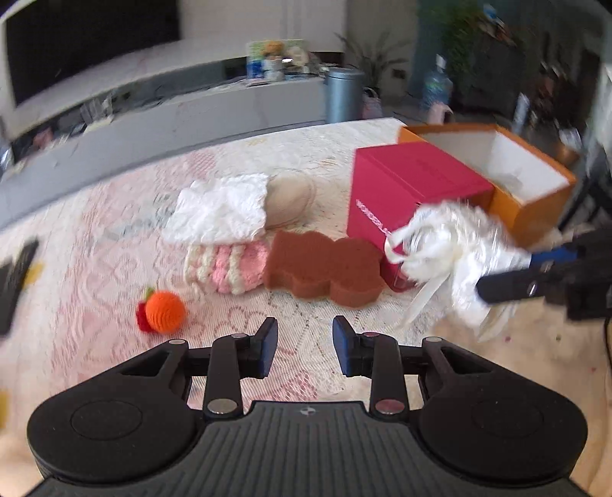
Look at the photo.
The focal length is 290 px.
Q1. Camera-to-brown sponge located at [325, 268] range? Tell me briefly.
A1. Depth: 27.4 cm.

Q2. Depth-wise, the point at [402, 43] or the white cloth located at [222, 210]: which comes first? Tell me briefly.
A2. The white cloth located at [222, 210] is closer.

Q3. camera to the orange crochet fruit located at [165, 312] distance pls
Tell me briefly.
A3. 24.0 cm.

Q4. What's the as-the-crow-flies distance from the white cloth located at [222, 210] to the brown sponge located at [325, 268]? Tell me briefly.
A4. About 13.5 cm apart.

Q5. What's the range from the camera to the point at [463, 144]? Tell me briefly.
A5. 43.0 cm from the camera.

Q6. What's the camera's distance to the point at [242, 238]? Tell me briefly.
A6. It's 29.2 cm away.

Q7. Depth to the point at [104, 241], please. Tell me briefly.
A7. Maybe 35.4 cm.

